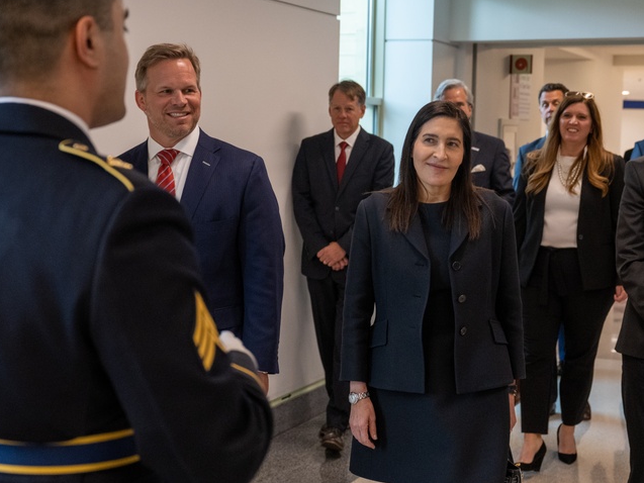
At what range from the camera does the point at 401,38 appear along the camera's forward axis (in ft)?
25.1

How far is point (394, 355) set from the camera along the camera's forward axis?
281 cm

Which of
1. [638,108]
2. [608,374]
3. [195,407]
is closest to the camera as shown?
[195,407]

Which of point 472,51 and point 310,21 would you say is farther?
point 472,51

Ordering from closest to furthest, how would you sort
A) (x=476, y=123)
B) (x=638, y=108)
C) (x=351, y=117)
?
1. (x=351, y=117)
2. (x=476, y=123)
3. (x=638, y=108)

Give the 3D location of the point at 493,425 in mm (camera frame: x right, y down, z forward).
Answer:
(503, 540, 2823)

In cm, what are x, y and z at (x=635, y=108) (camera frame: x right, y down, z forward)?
(825, -350, 2519)

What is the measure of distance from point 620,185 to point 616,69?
10.5 meters

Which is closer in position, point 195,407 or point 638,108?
point 195,407

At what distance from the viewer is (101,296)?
1.14 meters

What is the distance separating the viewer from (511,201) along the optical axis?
5.41 meters

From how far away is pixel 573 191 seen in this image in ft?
15.4

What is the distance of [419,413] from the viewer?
281 centimetres

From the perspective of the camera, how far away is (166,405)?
1.18m

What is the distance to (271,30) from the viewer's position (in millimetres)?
5527

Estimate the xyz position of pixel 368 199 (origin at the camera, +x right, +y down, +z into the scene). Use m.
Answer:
(0.14, -0.13, 2.97)

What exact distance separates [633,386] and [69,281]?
8.62 feet

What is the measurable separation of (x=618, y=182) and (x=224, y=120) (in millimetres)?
2057

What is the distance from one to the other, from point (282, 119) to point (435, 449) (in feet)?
10.6

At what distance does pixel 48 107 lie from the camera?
1.25m

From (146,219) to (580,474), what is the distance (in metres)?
4.05

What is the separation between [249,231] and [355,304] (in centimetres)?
41

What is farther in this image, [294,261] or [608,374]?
[608,374]
